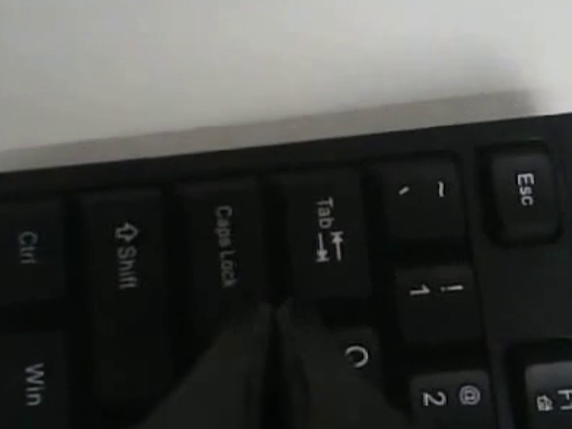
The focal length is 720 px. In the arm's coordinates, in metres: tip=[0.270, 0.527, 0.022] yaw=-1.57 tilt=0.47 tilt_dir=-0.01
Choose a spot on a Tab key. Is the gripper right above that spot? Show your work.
Tab key: at (324, 235)
Spot straight below the gripper: (268, 368)
Error right in the picture ≈ 0.009 m
Error up in the picture ≈ 0.027 m
Picture right, in the arm's axes = (cos(yaw), sin(yaw)) = (cos(-1.57), sin(-1.57)) = (0.001, -1.000)
Picture up, in the arm's axes = (-sin(yaw), cos(yaw)) = (1.000, 0.001)
Move = error right × picture right + error up × picture up = 0.009 × (0.001, -1.000) + 0.027 × (1.000, 0.001) = (0.027, -0.009) m
Goal = tip + move = (0.270, 0.527) + (0.027, -0.009) = (0.297, 0.518) m
Length of the move = √(0.027² + (-0.009)²) = 0.028 m
Lined up (within 0.02 m)? 0.028 ≥ 0.02, so no
